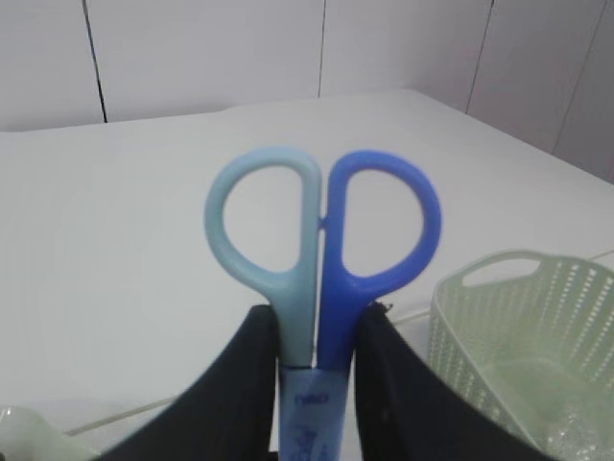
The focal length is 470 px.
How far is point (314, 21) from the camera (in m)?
0.861
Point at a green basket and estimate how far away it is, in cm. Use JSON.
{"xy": [521, 346], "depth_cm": 37.8}
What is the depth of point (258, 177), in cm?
63.2
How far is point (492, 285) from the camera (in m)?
0.343
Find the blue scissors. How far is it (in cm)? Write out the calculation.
Position in the image: (346, 293)
Opposite edges: (215, 255), (428, 262)
Apparent span = sqrt((428 - 215)^2 + (262 - 255)^2) = 213 px
Real span: about 5.2 cm
Distance = focal length * real span / apparent span = 470 * 5.2 / 213 = 11.5 cm
